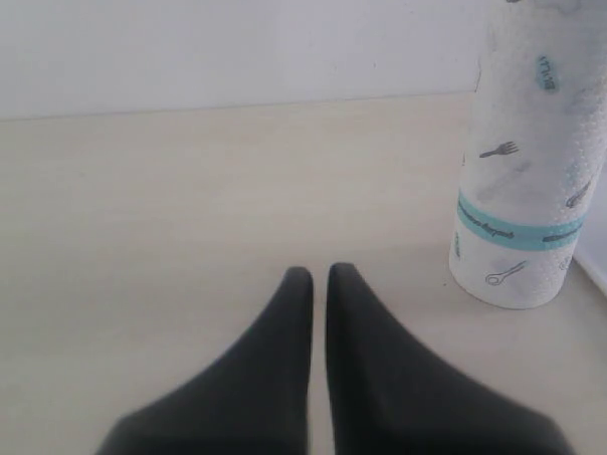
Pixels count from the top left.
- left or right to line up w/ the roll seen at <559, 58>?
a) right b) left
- a
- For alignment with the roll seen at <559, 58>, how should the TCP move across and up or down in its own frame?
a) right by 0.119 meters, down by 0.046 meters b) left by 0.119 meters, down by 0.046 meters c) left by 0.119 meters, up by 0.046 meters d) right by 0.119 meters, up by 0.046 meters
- d
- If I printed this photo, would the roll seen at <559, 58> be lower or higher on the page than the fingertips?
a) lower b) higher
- b
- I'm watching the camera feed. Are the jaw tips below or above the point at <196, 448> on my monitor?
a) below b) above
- b
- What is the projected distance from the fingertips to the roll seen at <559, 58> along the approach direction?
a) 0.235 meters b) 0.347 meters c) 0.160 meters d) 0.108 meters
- c
